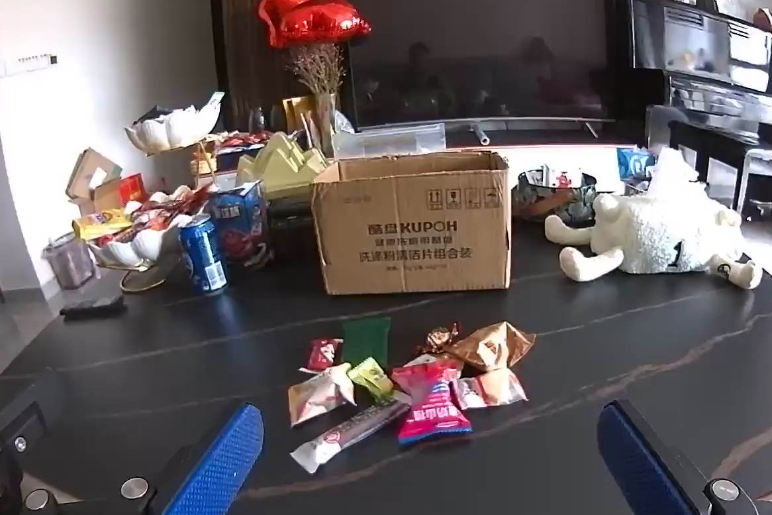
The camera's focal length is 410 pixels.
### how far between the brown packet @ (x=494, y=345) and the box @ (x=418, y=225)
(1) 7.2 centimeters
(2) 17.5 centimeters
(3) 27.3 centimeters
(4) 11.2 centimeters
(2) 17.5 centimeters

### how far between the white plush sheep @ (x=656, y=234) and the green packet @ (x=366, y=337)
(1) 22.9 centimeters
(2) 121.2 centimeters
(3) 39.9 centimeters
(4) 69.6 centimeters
(3) 39.9 centimeters

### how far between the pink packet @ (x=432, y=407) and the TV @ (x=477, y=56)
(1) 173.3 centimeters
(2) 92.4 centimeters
(1) 173.3 centimeters

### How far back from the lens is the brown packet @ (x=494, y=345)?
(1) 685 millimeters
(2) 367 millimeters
(2) 367 millimeters

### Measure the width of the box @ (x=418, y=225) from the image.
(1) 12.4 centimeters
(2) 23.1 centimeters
(2) 23.1 centimeters

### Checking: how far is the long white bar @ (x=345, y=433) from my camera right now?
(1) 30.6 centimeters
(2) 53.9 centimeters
(1) 30.6 centimeters

